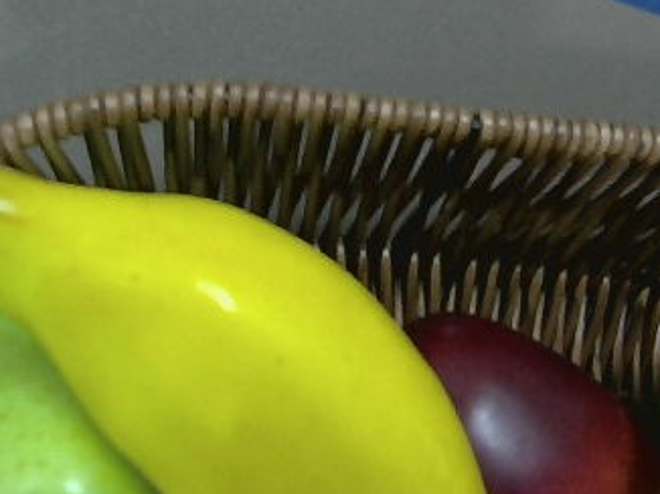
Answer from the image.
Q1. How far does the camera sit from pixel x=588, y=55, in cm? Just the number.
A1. 22.9

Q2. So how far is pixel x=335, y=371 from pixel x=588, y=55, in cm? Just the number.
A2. 14.2

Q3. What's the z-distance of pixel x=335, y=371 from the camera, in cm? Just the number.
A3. 11.8

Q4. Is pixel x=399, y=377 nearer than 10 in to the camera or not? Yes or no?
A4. yes

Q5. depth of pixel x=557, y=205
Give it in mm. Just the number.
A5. 209

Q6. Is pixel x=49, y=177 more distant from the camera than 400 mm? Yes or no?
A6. no

